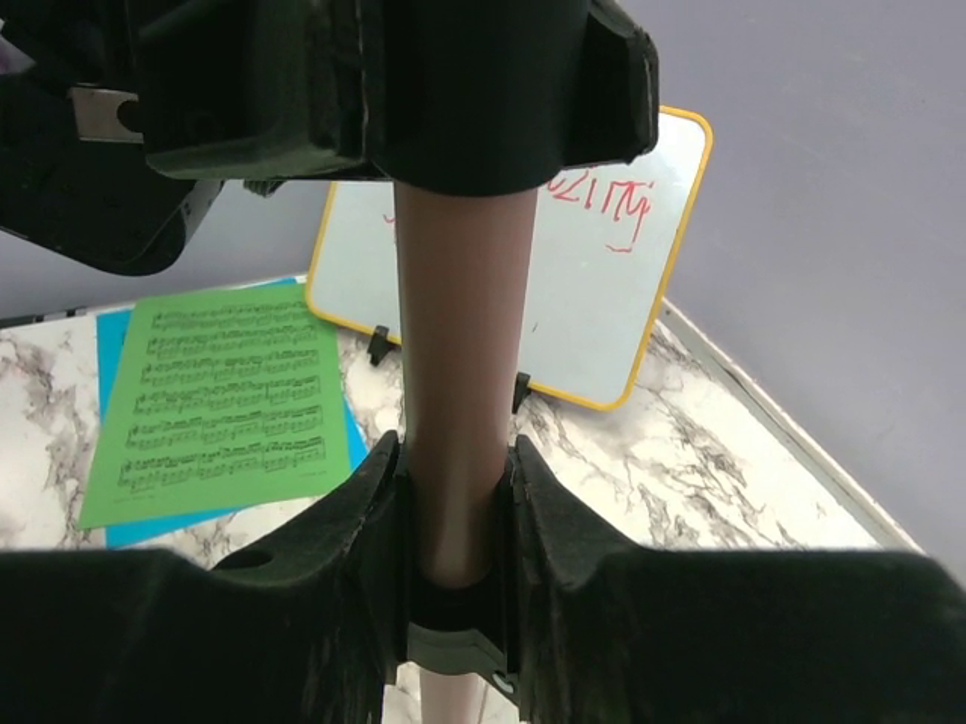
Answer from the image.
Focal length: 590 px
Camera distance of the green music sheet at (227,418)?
The camera is separated from the green music sheet at (227,418) by 53.8 cm.
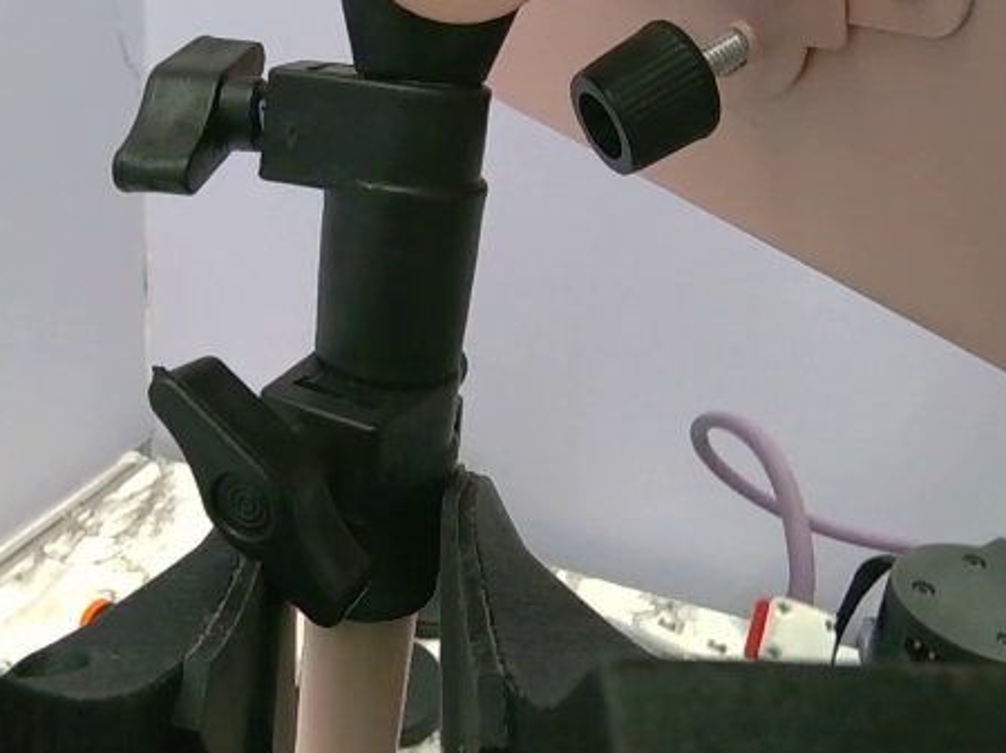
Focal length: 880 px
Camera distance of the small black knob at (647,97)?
The camera is separated from the small black knob at (647,97) by 12.1 cm.
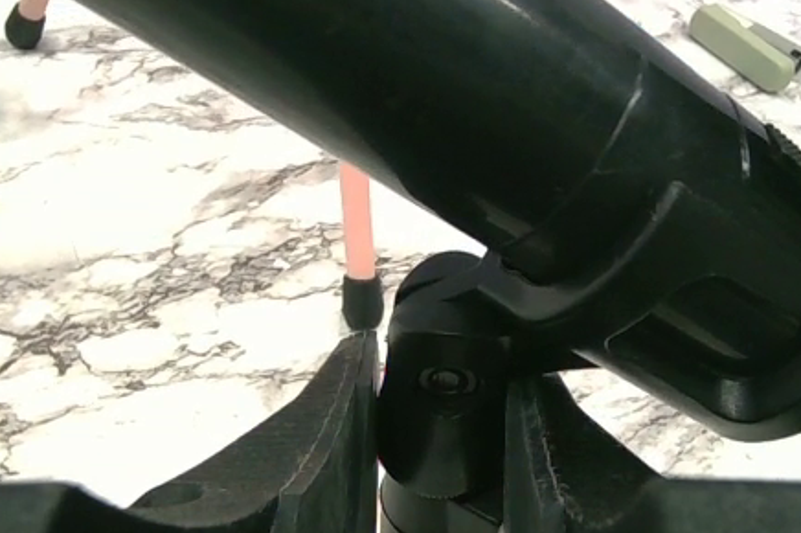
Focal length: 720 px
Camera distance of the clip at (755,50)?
The camera is separated from the clip at (755,50) by 59.0 cm.
